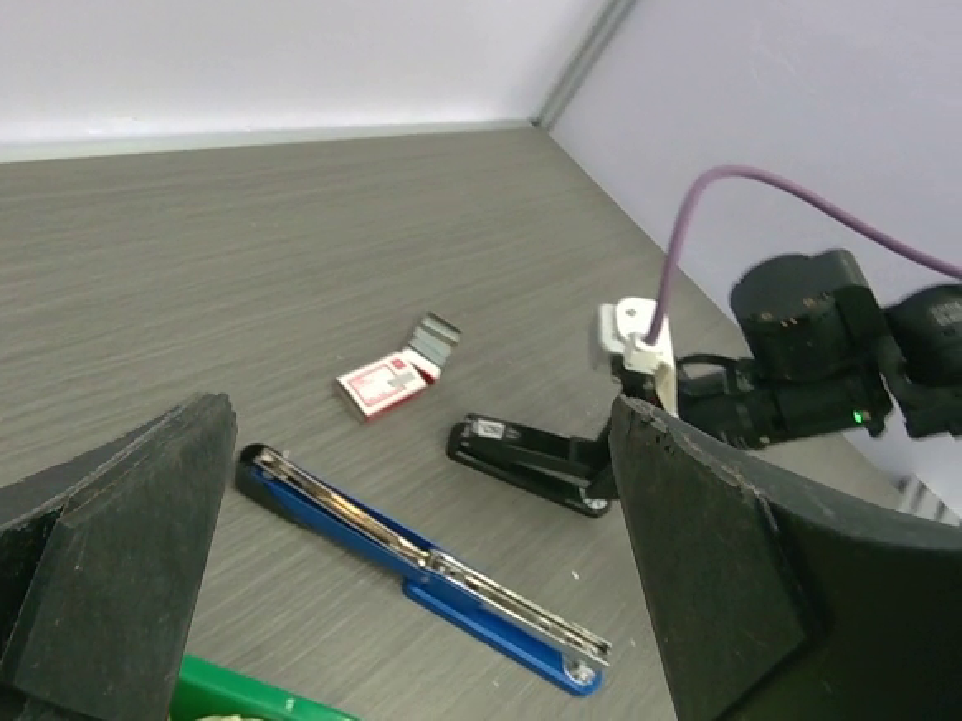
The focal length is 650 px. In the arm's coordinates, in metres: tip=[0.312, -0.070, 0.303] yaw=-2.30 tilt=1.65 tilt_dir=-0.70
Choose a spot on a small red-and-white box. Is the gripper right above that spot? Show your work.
Small red-and-white box: pixel (384, 387)
Where the gripper would land: (233, 685)
Gap right in the image ~ 0.081 m
Gap up in the image ~ 0.239 m
Image right, in the arm's axes = (cos(yaw), sin(yaw)) = (cos(-2.30), sin(-2.30)) = (-0.666, -0.746)
Image up, in the arm's axes = (-sin(yaw), cos(yaw)) = (0.746, -0.666)
Move = gap right * image right + gap up * image up = 0.081 * (-0.666, -0.746) + 0.239 * (0.746, -0.666) = (0.124, -0.220) m
New position = tip + move = (0.312, -0.070) + (0.124, -0.220) = (0.436, -0.290) m
Length of the move = sqrt(0.124**2 + (-0.220)**2) = 0.253 m
Lined up (within 0.02 m)? 0.253 >= 0.02, so no
